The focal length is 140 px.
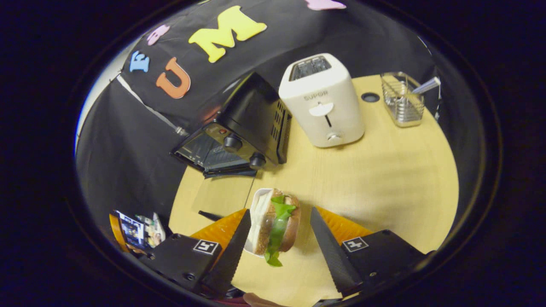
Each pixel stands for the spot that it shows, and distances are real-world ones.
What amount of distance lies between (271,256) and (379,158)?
27.9 centimetres

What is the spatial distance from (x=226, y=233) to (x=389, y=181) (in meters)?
0.28

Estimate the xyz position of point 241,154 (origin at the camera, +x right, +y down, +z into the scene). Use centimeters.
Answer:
(-6.4, -0.3, 26.5)

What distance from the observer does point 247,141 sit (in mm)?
228

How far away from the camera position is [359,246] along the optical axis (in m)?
0.06

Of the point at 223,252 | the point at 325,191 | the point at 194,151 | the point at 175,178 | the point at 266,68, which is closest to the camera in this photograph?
the point at 223,252

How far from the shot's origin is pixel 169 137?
773 millimetres

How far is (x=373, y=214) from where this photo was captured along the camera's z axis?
0.17 metres

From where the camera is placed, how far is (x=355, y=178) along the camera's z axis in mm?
241

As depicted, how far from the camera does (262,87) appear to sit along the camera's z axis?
0.30 m

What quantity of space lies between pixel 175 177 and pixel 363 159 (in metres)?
1.45

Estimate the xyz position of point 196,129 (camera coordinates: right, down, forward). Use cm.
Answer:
(-14.5, -5.7, 22.1)

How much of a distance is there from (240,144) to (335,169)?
0.20 metres

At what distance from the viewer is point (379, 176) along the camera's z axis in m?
0.21

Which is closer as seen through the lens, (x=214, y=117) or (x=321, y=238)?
(x=321, y=238)

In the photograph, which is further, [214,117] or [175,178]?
[175,178]

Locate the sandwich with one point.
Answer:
[275,226]

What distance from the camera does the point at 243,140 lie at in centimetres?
22.6
